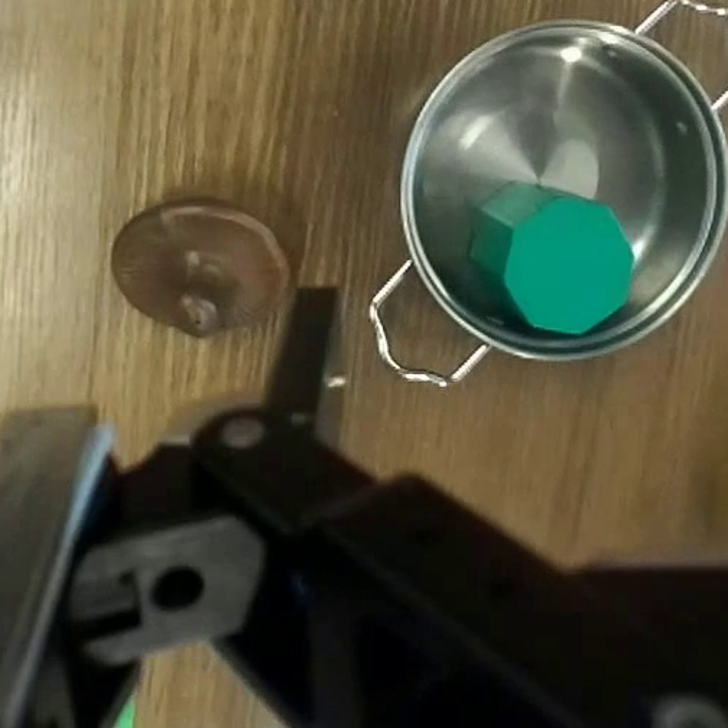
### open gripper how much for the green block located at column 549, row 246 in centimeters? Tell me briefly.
Around 4.8 centimeters, I'd say.

